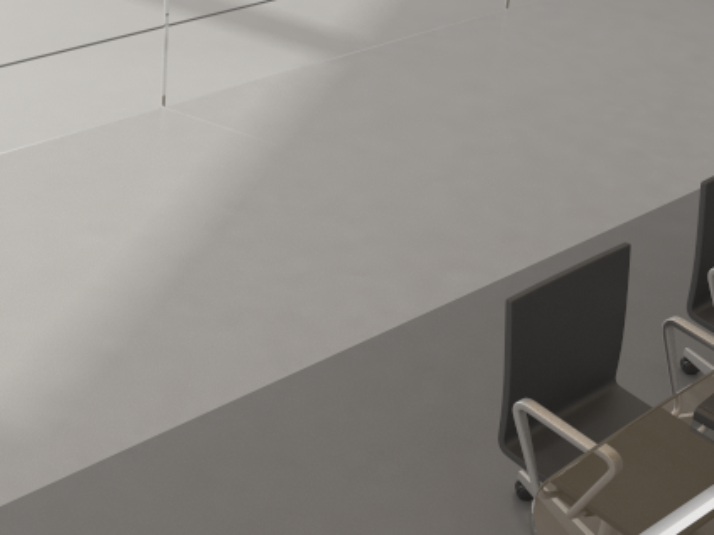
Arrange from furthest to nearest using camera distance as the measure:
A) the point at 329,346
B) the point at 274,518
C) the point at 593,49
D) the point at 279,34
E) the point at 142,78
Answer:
the point at 593,49
the point at 279,34
the point at 142,78
the point at 329,346
the point at 274,518

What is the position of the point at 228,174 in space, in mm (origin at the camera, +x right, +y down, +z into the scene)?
(-442, -321, 5174)

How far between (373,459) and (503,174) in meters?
1.70

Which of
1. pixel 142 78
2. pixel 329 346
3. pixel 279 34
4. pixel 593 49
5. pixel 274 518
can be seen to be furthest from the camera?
pixel 593 49

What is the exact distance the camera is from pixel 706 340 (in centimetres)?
347

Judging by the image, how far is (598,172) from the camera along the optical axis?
5461 millimetres

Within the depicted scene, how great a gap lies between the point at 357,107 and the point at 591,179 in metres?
0.95

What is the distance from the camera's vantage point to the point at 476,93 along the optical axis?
233 inches

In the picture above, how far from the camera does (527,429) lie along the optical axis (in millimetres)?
3245

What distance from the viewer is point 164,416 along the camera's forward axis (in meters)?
4.06

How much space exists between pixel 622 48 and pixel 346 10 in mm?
1286

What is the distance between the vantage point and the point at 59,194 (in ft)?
16.2

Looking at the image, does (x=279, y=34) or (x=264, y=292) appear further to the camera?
(x=279, y=34)

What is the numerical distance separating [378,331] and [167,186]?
1.02m

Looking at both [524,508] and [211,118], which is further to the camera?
[211,118]

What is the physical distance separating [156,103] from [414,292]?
141 cm

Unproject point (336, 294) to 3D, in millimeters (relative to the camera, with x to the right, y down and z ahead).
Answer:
(-61, 82, 4628)

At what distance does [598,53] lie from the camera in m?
6.37

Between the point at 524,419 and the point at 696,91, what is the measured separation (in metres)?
3.27

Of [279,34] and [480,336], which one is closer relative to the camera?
[480,336]

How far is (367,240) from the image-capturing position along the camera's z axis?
4905mm

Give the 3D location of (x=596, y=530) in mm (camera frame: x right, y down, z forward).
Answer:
(443, 486, 2771)

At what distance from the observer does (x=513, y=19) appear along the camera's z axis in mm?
6580
